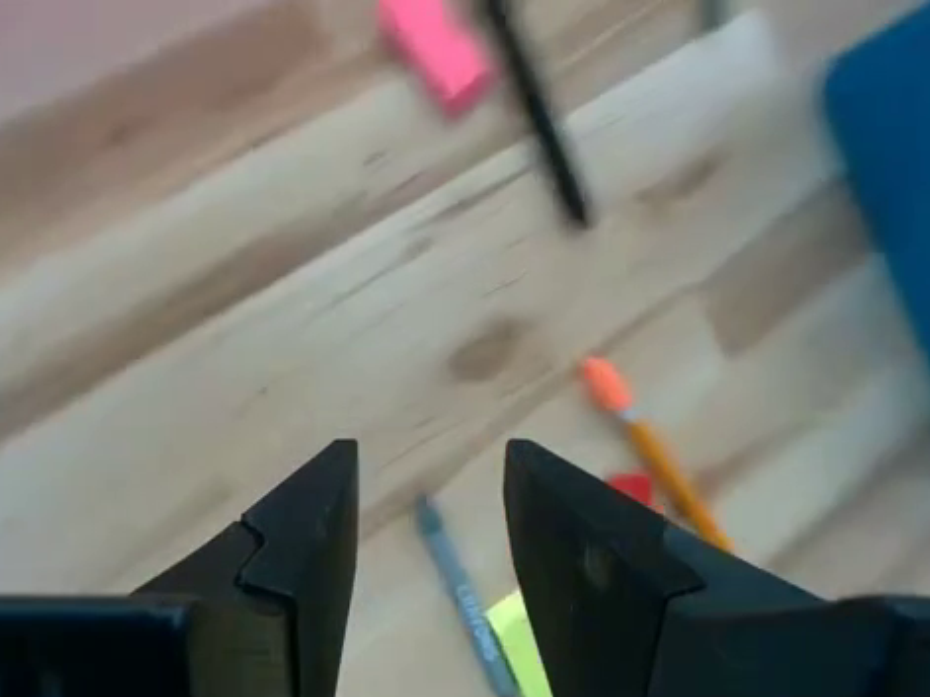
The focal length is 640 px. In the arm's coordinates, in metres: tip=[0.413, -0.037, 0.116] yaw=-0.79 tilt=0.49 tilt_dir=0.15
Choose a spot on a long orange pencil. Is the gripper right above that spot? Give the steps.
Long orange pencil: at (609, 387)
Where the gripper would land: (305, 427)
Error right in the picture: about 0.125 m
Error up in the picture: about 0.014 m
Picture right, in the arm's axes = (cos(yaw), sin(yaw)) = (cos(-0.79), sin(-0.79)) = (0.704, -0.710)
Picture up, in the arm's axes = (-sin(yaw), cos(yaw)) = (0.710, 0.704)
Move = error right * picture right + error up * picture up = 0.125 * (0.704, -0.710) + 0.014 * (0.710, 0.704) = (0.098, -0.079) m
Target = tip + move = (0.413, -0.037) + (0.098, -0.079) = (0.511, -0.116) m
Distance to move = sqrt(0.098^2 + (-0.079)^2) = 0.126 m
Lined up (within 0.02 m)? 0.126 >= 0.02, so no
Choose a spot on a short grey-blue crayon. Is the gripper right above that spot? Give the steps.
Short grey-blue crayon: at (439, 542)
Where the gripper would land: (305, 427)
Error right in the picture: about 0.053 m
Error up in the picture: about -0.045 m
Picture right, in the arm's axes = (cos(yaw), sin(yaw)) = (cos(-0.79), sin(-0.79)) = (0.704, -0.710)
Picture up, in the arm's axes = (-sin(yaw), cos(yaw)) = (0.710, 0.704)
Move = error right * picture right + error up * picture up = 0.053 * (0.704, -0.710) + (-0.045) * (0.710, 0.704) = (0.005, -0.069) m
Target = tip + move = (0.413, -0.037) + (0.005, -0.069) = (0.418, -0.106) m
Distance to move = sqrt(0.005^2 + (-0.069)^2) = 0.069 m
Lined up (within 0.02 m)? 0.069 >= 0.02, so no
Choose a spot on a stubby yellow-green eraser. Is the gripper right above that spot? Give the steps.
Stubby yellow-green eraser: at (508, 615)
Where the gripper would land: (305, 427)
Error right in the picture: about 0.081 m
Error up in the picture: about -0.076 m
Picture right, in the arm's axes = (cos(yaw), sin(yaw)) = (cos(-0.79), sin(-0.79)) = (0.704, -0.710)
Picture up, in the arm's axes = (-sin(yaw), cos(yaw)) = (0.710, 0.704)
Move = error right * picture right + error up * picture up = 0.081 * (0.704, -0.710) + (-0.076) * (0.710, 0.704) = (0.003, -0.111) m
Target = tip + move = (0.413, -0.037) + (0.003, -0.111) = (0.416, -0.148) m
Distance to move = sqrt(0.003^2 + (-0.111)^2) = 0.111 m
Lined up (within 0.02 m)? 0.111 >= 0.02, so no
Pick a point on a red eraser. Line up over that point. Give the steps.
Red eraser: at (439, 48)
Where the gripper would land: (305, 427)
Error right in the picture: about 0.050 m
Error up in the picture: about 0.144 m
Picture right, in the arm's axes = (cos(yaw), sin(yaw)) = (cos(-0.79), sin(-0.79)) = (0.704, -0.710)
Picture up, in the arm's axes = (-sin(yaw), cos(yaw)) = (0.710, 0.704)
Move = error right * picture right + error up * picture up = 0.050 * (0.704, -0.710) + 0.144 * (0.710, 0.704) = (0.137, 0.066) m
Target = tip + move = (0.413, -0.037) + (0.137, 0.066) = (0.550, 0.029) m
Distance to move = sqrt(0.137^2 + 0.066^2) = 0.152 m
Lined up before moving (within 0.02 m)? 0.152 >= 0.02, so no
